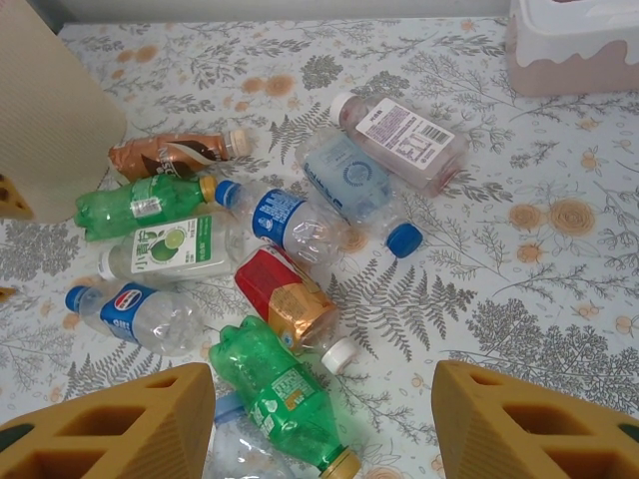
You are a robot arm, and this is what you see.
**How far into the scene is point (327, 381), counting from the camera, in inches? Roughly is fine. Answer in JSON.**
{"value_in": 14}

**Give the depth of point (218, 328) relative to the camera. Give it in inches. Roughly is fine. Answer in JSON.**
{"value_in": 16}

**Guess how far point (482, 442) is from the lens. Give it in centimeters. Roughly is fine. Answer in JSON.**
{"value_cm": 7}

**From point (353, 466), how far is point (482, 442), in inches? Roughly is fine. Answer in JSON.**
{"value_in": 11}

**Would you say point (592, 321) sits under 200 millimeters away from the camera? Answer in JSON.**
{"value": false}

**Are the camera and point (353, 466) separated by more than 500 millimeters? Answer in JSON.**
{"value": false}

